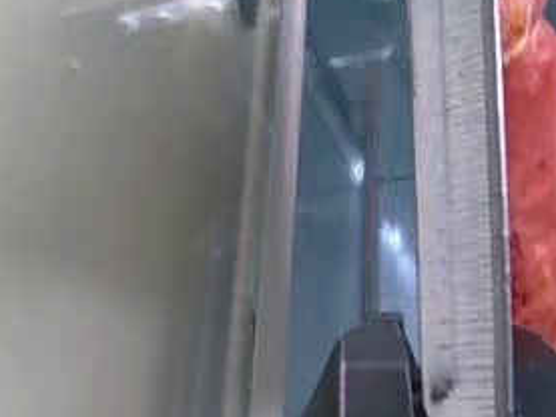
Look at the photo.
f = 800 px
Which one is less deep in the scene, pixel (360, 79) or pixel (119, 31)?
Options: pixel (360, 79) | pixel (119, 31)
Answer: pixel (119, 31)
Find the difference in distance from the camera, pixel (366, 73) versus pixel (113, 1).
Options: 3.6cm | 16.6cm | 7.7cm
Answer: 7.7cm
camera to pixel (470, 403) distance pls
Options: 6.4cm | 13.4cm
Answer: 6.4cm
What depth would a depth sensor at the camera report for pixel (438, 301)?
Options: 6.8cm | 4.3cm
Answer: 6.8cm
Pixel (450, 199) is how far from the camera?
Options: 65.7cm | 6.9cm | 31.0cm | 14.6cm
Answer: 6.9cm
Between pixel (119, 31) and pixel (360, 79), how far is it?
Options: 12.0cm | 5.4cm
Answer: 12.0cm
